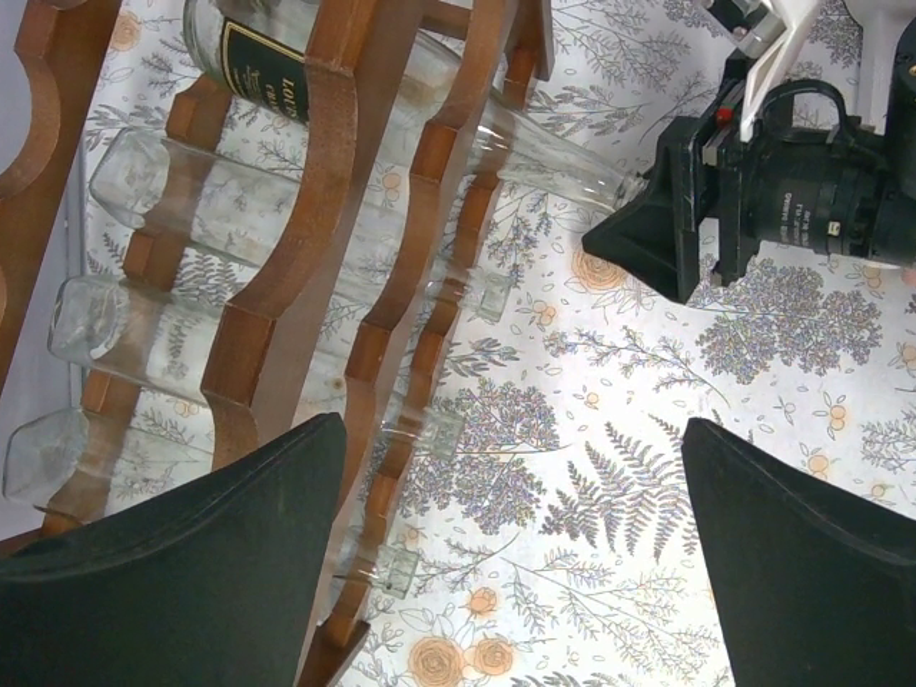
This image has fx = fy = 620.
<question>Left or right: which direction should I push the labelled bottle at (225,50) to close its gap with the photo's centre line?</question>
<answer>right</answer>
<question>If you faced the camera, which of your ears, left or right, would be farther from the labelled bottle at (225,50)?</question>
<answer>left</answer>
